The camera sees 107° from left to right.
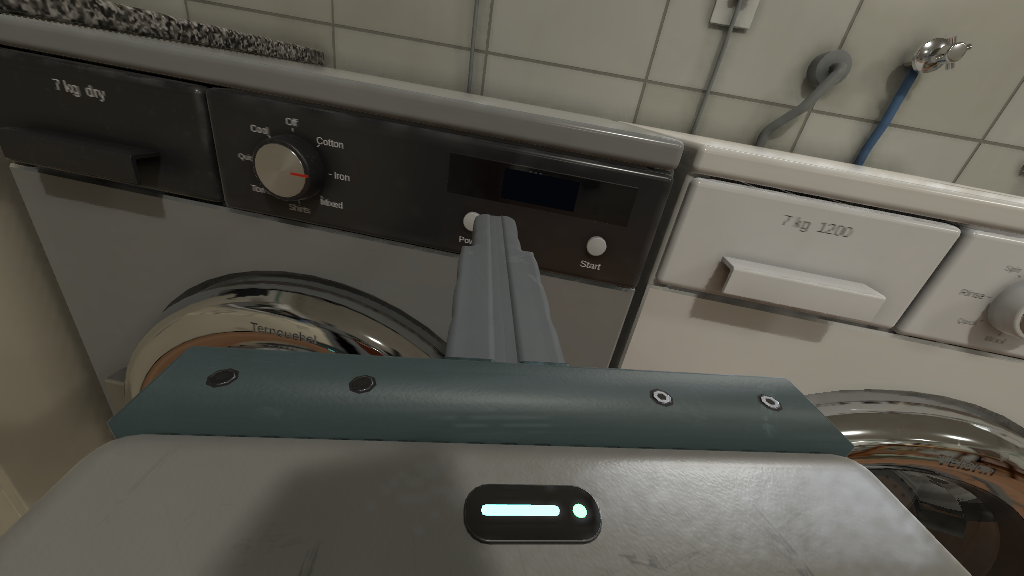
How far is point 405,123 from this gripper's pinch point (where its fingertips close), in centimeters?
15.8

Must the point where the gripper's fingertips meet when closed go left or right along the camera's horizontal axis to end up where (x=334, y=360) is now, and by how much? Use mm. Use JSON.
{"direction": "left", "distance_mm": 25}

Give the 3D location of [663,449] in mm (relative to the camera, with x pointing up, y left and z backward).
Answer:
(-28, -27, -67)

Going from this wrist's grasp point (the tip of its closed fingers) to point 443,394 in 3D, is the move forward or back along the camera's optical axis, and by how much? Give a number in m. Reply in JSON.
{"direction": "back", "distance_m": 0.136}

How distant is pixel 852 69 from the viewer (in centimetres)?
71.8

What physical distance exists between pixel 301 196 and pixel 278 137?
0.046m

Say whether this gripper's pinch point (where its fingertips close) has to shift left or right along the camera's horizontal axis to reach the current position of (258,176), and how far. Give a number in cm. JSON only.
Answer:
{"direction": "left", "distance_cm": 19.4}

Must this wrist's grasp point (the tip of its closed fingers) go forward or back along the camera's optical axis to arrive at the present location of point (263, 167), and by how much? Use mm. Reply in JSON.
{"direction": "forward", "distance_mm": 96}

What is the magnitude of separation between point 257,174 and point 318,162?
4.9 centimetres

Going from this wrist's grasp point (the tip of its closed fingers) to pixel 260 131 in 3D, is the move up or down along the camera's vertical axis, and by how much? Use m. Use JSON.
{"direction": "up", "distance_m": 0.100}

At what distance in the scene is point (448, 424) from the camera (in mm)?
65

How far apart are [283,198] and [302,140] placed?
49 millimetres

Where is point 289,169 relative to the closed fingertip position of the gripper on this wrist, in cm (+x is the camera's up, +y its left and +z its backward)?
(6.6, 16.5, -9.4)

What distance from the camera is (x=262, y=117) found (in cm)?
30.6

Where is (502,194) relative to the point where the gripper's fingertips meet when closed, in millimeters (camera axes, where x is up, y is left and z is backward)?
(48, -3, -101)

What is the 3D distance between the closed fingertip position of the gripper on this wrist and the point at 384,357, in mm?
136

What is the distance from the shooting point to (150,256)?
1.259 ft

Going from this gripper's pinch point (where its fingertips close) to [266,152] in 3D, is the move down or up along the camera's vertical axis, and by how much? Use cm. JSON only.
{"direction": "up", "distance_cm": 7.8}

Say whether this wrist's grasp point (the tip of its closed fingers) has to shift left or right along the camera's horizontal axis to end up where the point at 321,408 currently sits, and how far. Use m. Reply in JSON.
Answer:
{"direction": "left", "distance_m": 0.022}

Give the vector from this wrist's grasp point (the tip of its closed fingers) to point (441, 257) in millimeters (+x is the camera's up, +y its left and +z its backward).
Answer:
(0, 54, -137)
